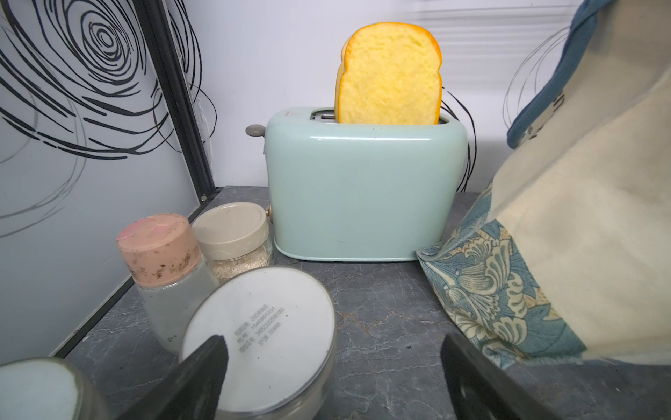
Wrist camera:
Let's figure out how wide the mint-green toaster is. (in cm) Answer in JSON. -> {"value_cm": 20.5}
Measure how far the blue strap located at 583,23 and the mint-green toaster located at 362,182 are from each other. (in cm) Answer in JSON. -> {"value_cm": 20.1}
